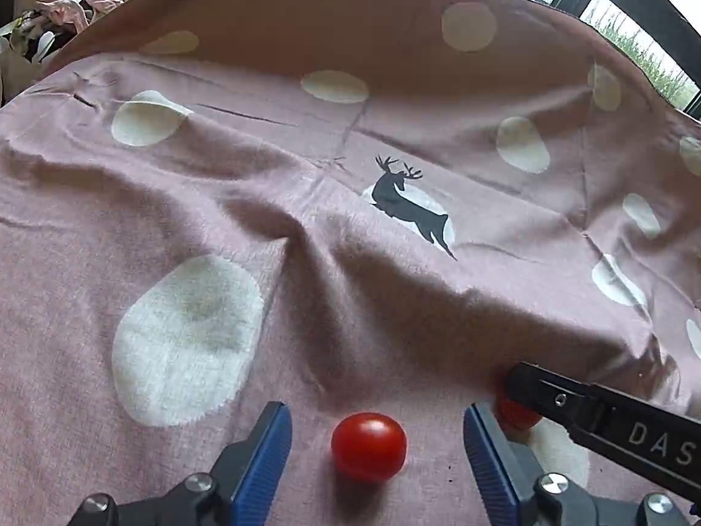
teleop here, will the stemless tomato fit between the pads at 6.6 centimetres open? Reply YES or NO. YES
Where along the depth axis is the pink cloth, counting from the camera? Spell it out. fifteen centimetres
How far is the stemless tomato from me, looking through this camera? Spell it out. thirteen centimetres
